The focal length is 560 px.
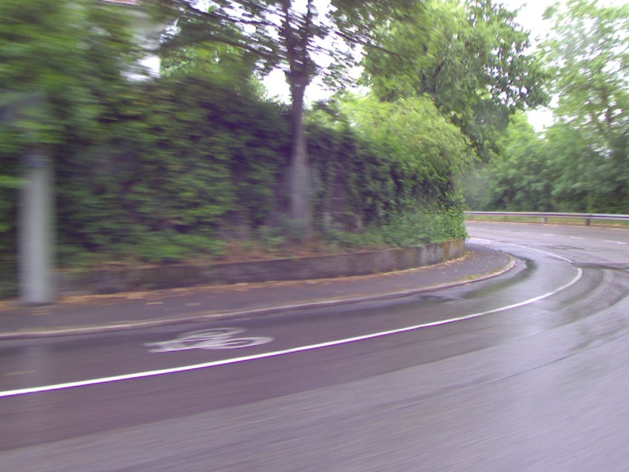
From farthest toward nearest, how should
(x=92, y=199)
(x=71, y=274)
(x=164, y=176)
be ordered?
1. (x=164, y=176)
2. (x=92, y=199)
3. (x=71, y=274)

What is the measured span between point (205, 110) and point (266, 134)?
1.32m

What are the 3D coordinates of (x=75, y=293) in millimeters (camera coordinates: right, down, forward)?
(-3464, 794, 8101)

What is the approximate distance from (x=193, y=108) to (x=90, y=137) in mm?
1854

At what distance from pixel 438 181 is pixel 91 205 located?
1396 cm

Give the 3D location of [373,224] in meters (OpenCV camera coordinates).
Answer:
(1.44, -0.27, 13.85)

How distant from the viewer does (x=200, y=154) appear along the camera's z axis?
10216 mm

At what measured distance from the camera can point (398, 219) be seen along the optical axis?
1446 centimetres

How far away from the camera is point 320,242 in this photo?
11.6 m

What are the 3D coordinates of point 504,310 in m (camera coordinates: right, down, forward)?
(2.95, 1.09, 8.81)

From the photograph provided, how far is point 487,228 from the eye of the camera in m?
35.3

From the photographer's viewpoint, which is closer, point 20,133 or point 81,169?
point 20,133

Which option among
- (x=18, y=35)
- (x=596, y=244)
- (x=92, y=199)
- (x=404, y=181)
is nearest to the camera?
(x=18, y=35)

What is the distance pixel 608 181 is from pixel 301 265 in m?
32.7

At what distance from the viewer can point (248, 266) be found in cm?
1019

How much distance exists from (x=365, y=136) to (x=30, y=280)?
8460mm

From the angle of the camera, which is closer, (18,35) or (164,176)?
(18,35)

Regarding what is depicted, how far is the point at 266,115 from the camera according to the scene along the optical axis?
10899mm

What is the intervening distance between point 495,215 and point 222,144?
122ft

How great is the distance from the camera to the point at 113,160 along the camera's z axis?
908 cm

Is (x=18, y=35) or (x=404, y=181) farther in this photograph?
(x=404, y=181)

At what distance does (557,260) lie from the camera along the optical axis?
1683 cm

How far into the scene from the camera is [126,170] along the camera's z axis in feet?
30.5
